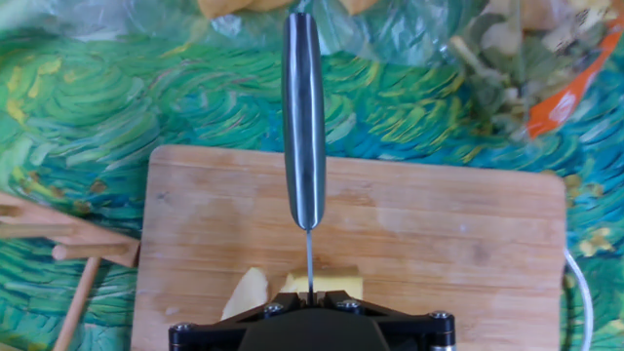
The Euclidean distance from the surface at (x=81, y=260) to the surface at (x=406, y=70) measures thirty-one centimetres.
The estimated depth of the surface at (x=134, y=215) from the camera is thirty-six centimetres.
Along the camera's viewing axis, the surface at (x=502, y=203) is thirty-six centimetres out.
